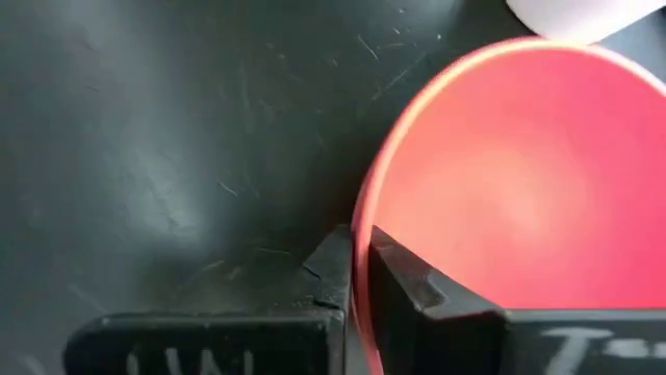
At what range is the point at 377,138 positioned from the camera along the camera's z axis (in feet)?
0.590

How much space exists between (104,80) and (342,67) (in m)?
0.116

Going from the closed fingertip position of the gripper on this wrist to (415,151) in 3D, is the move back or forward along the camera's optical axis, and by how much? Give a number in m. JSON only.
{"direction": "forward", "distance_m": 0.023}

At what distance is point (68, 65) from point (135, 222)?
0.079 m

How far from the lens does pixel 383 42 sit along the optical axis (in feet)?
0.623

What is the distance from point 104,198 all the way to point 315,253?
0.395 feet

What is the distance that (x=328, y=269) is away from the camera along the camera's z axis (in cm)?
7.5

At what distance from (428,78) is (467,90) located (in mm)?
75

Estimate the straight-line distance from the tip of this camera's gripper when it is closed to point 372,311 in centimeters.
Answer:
2.2

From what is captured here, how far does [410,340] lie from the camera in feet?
0.220

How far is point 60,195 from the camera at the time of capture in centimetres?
14.9

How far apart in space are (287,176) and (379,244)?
0.288 ft

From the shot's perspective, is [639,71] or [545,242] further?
[545,242]

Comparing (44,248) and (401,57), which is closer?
(44,248)

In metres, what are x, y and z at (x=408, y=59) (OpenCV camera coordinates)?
(0.043, -0.072, 0.192)

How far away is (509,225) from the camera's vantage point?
150 mm

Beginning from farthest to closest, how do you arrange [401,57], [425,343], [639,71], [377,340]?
[401,57]
[639,71]
[377,340]
[425,343]

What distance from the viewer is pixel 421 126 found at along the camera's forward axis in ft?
0.416

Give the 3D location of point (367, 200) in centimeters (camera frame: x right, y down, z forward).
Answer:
(1.0, 0.4, 10.0)

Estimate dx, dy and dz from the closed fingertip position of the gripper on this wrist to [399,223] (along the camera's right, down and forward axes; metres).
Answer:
(0.016, -0.004, 0.026)

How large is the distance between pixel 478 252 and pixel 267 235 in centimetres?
9.5

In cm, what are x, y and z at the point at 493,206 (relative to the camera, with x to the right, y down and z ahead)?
(7.1, 0.8, 15.0)

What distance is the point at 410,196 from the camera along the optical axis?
0.451ft

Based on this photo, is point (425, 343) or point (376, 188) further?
point (376, 188)

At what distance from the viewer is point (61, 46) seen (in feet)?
0.511

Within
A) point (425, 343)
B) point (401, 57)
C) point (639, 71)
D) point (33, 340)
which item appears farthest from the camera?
point (401, 57)

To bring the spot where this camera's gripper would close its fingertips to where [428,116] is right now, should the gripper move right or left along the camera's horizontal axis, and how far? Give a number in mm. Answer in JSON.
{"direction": "right", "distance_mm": 25}
